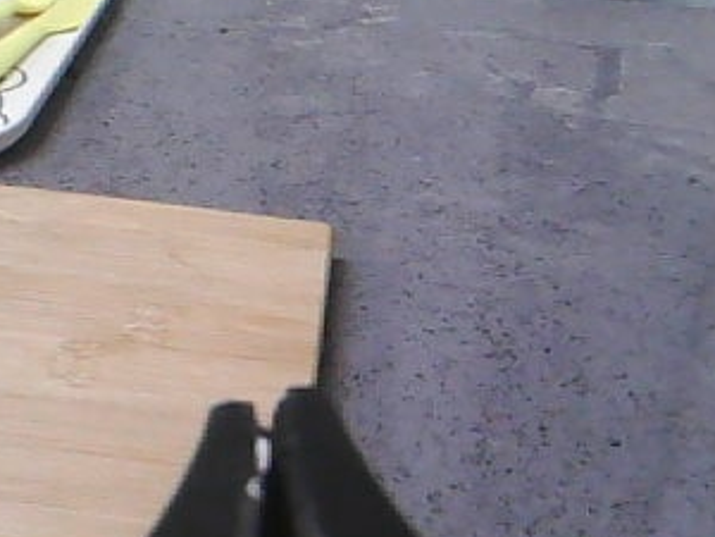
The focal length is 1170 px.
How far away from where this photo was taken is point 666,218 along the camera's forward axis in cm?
47.6

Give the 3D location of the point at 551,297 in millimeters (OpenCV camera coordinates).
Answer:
(67, 9, 417)

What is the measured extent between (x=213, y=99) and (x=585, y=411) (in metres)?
0.245

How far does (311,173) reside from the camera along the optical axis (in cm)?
47.8

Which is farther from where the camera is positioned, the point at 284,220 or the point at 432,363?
the point at 284,220

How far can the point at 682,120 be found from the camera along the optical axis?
564mm

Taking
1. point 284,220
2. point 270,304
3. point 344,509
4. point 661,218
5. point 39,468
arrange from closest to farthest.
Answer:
point 344,509, point 39,468, point 270,304, point 284,220, point 661,218

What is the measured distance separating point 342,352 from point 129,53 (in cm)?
25.9

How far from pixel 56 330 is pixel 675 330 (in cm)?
20.6

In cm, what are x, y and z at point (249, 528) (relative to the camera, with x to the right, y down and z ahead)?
(-0.8, 1.9, 8.9)

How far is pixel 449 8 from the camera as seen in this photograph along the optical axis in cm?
67.3

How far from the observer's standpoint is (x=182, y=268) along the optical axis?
0.373 metres

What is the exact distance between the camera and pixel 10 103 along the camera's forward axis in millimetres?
494

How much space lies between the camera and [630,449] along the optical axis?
35.1 cm

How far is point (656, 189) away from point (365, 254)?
14.3cm

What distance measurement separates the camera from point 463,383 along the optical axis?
14.47 inches

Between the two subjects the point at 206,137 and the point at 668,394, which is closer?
the point at 668,394

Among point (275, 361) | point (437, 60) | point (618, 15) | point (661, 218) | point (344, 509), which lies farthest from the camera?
point (618, 15)

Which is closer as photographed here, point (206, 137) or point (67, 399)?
point (67, 399)

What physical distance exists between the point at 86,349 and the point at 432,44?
0.343 meters

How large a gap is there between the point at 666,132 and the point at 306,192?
18.6 centimetres

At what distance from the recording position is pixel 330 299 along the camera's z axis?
39.9cm

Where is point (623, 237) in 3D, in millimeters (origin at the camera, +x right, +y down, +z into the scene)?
(101, -12, 459)
